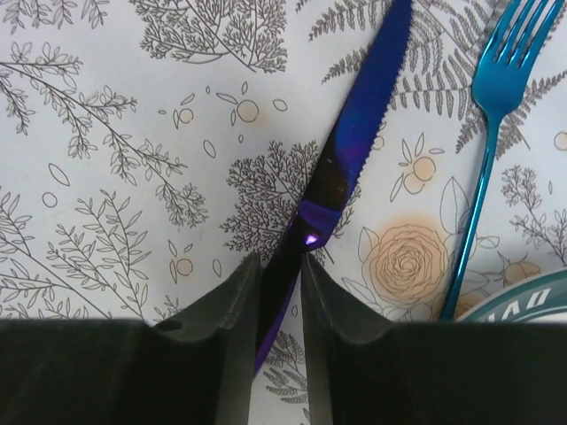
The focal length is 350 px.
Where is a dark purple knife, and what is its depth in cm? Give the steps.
Location: (349, 142)
Edge pixels: (311, 176), (350, 195)
Apparent size = sqrt((350 - 311)**2 + (195 - 176)**2) = 43 px
Real size ~ 1.9 cm
Distance = focal length * real size / apparent size = 350 * 1.9 / 43 = 15.5 cm
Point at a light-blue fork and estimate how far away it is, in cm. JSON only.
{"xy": [507, 61], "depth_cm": 14.8}
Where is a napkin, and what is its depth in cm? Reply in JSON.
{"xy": [166, 124], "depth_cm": 14.4}
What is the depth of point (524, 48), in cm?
14.6
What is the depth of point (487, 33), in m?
0.15
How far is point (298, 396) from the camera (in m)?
0.16
